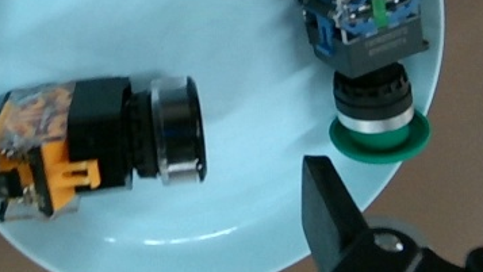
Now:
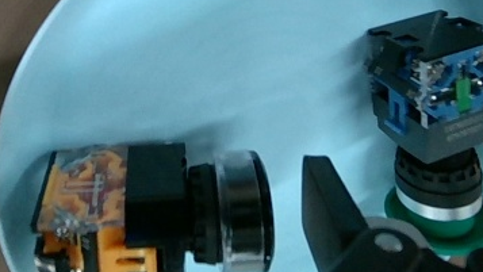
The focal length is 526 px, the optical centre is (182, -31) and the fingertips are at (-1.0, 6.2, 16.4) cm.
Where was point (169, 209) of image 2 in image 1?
[108, 126]
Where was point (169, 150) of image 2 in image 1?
[113, 81]
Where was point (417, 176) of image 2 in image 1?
[350, 94]
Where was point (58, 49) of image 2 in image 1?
out of view
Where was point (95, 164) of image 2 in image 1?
[45, 98]
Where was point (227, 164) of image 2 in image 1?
[162, 87]
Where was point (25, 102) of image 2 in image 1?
out of view
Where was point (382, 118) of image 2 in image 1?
[315, 45]
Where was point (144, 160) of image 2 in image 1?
[88, 90]
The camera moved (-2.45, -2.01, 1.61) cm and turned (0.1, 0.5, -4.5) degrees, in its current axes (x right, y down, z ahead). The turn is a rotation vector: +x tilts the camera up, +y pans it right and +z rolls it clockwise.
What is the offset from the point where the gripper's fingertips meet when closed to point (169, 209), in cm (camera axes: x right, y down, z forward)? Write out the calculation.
Same point in image 1: (108, 126)
Lens distortion: small
Without the rotation = (108, 126) rotated by (-0.1, -0.5, 4.5) degrees = (91, 121)
Disparity in y = 121 − 209 = -88 px
Pixels from centre = 121 − (-31) = 152 px
Depth = (focal length × move down − pixels from centre × move ahead) / disparity = (526 × (-2.01) − 152 × 1.61) / (-88) = (-1057.26 − 244.72) / (-88) = -1301.98 / (-88) = 14.8 cm
Right of the camera = (x − centre x) × depth / focal length = (169 − 182) × 14.8 / 526 = -0.4 cm
Down from the camera = (y − centre y) × depth / focal length = (209 − (-31)) × 14.8 / 526 = 6.8 cm
Offset = (right, down, depth) − fingertips = (-0.4, 6.8, 14.8) − (-1.0, 6.2, 16.4) = (0.6, 0.6, -1.6) cm
Would the fingertips close on that exact spot? yes
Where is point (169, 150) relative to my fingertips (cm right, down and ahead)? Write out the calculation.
Same point in image 1: (113, 81)
Lens distortion: small
Without the rotation = (113, 81) rotated by (-0.1, -0.5, 4.5) degrees = (100, 76)
Disparity in y = 76 − 150 = -74 px
Pixels from centre = 76 − (-31) = 107 px
Depth = (focal length × move down − pixels from centre × move ahead) / disparity = (526 × (-2.01) − 107 × 1.61) / (-74) = (-1057.26 − 172.27) / (-74) = -1229.53 / (-74) = 16.6 cm
Right of the camera = (x − centre x) × depth / focal length = (169 − 182) × 16.6 / 526 = -0.4 cm
Down from the camera = (y − centre y) × depth / focal length = (150 − (-31)) × 16.6 / 526 = 5.7 cm
Offset = (right, down, depth) − fingertips = (-0.4, 5.7, 16.6) − (-1.0, 6.2, 16.4) = (0.6, -0.5, 0.2) cm
Would the fingertips close on that exact spot? yes
